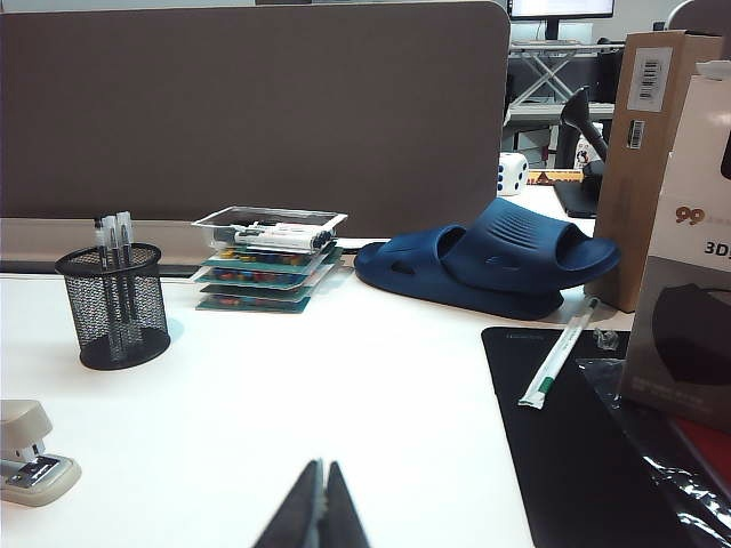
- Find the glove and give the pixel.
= not found
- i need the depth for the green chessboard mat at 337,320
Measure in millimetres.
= can't see any green chessboard mat
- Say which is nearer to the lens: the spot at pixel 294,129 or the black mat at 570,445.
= black mat at 570,445
